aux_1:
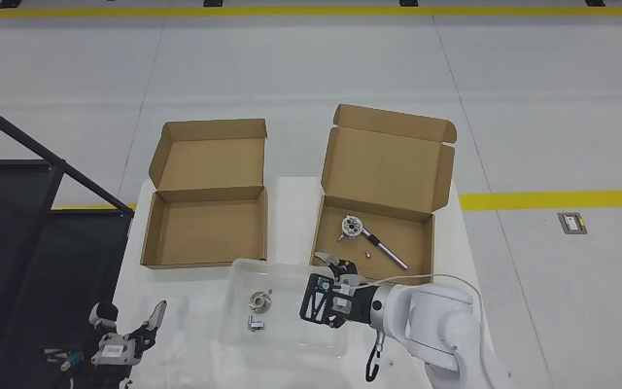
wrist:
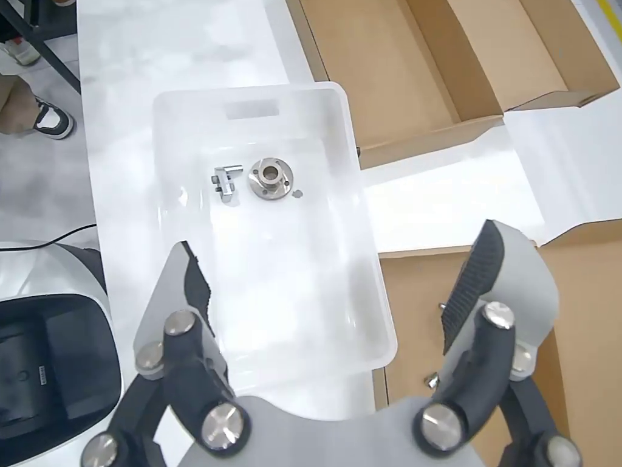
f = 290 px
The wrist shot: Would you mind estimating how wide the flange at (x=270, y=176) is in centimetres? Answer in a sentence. My estimate is 5.5cm.
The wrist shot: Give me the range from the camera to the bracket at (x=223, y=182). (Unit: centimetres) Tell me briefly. About 36.0cm from the camera.
